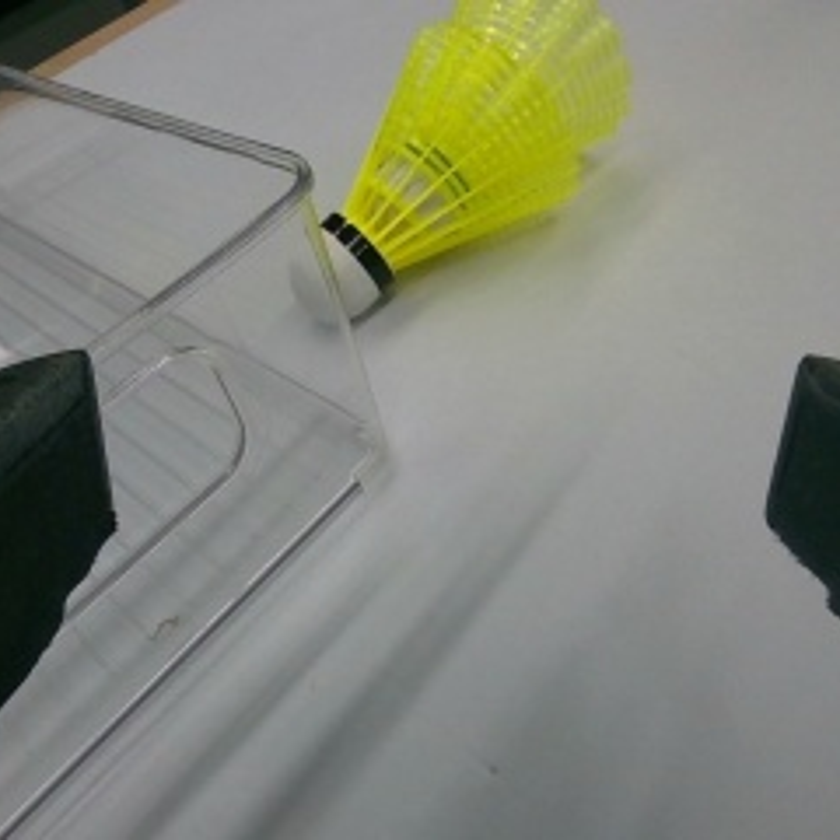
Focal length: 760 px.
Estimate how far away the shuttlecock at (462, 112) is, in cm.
22.1
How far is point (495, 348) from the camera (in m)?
0.204
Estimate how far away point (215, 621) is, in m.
0.165
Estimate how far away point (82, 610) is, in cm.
17.4
